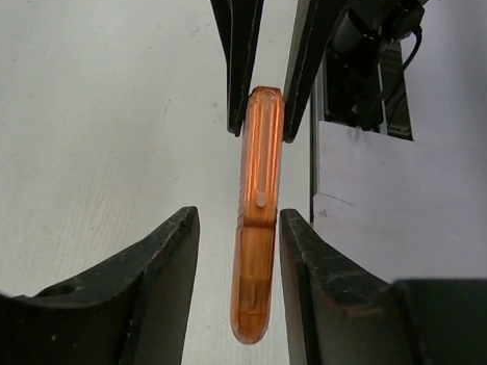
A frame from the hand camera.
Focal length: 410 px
Question: What is the real-world size of the orange highlighter at its longest?
(A) 8.4 centimetres
(B) 3.3 centimetres
(C) 5.2 centimetres
(D) 2.0 centimetres
Answer: (A)

Question: Find the true width of the orange highlighter. [cm]
Answer: 1.2 centimetres

Question: The orange highlighter is how far from the camera?
(A) 13.7 centimetres
(B) 27.6 centimetres
Answer: (A)

